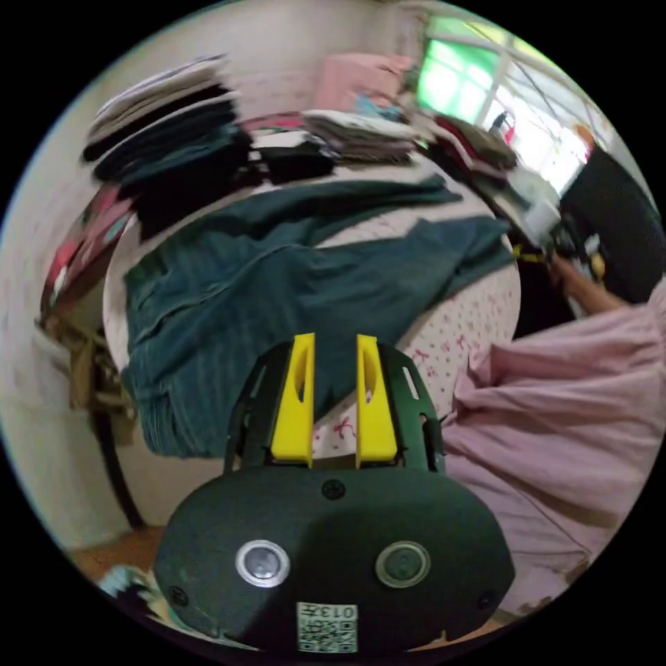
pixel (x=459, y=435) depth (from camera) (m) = 0.23
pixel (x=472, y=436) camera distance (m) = 0.22
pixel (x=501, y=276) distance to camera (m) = 0.36
